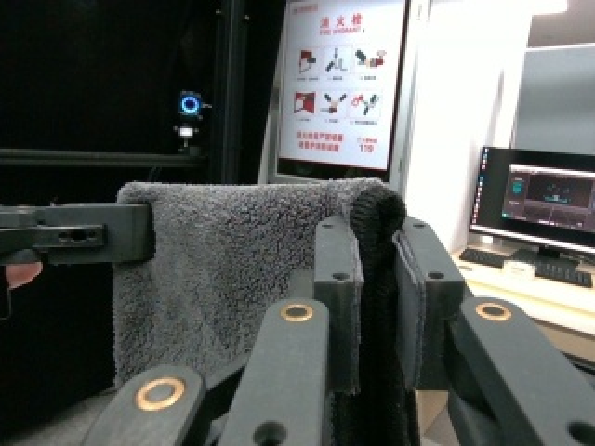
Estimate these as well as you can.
**Distance of pixel (341,333) relative to pixel (322,283)? Use m. Answer in JSON.**
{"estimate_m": 0.01}

**Is pixel (508,142) or pixel (322,283) the nearer one? Answer in JSON.**
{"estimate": "pixel (322,283)"}

**Is pixel (64,313) nearer the camera than pixel (341,333), or is it the reverse? Answer in JSON.**
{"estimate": "pixel (341,333)"}

